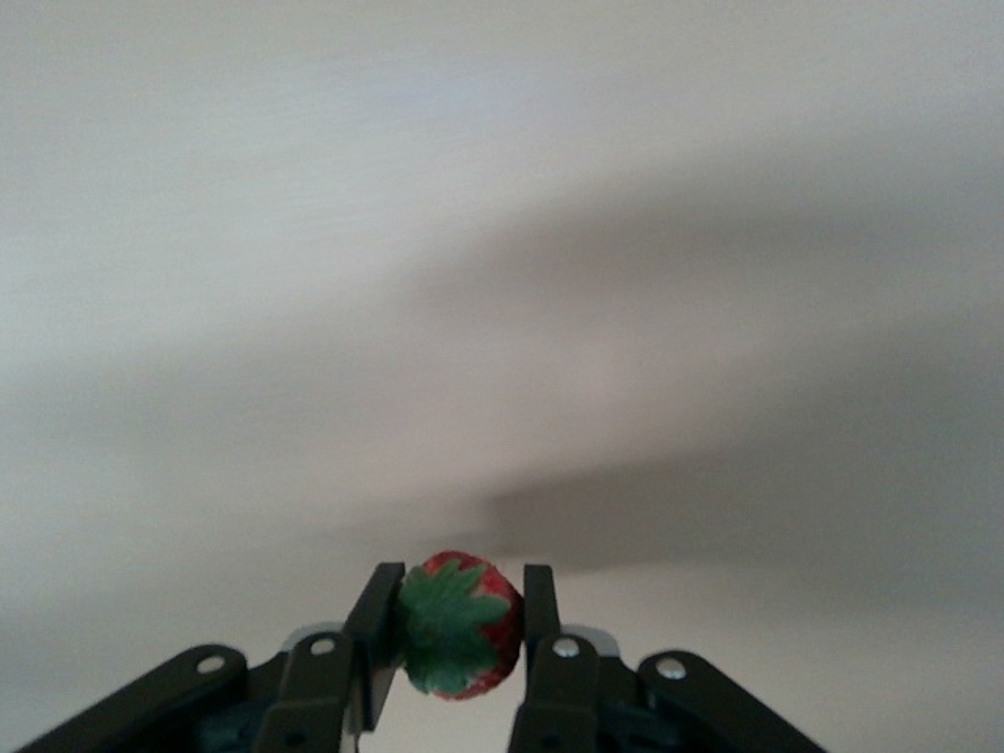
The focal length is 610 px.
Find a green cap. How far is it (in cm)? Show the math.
Pixel: (455, 625)
Edge pixels: (444, 694), (457, 560)
Span in pixels = √((457 - 444)² + (694 - 560)²) = 135 px
Actual span ≈ 2.9 cm
Distance from the camera = focal length × actual span / span in pixels = 610 × 2.9 / 135 = 13.1 cm
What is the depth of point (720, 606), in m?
0.19
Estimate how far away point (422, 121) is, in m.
0.16
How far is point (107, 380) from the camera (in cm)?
19.2
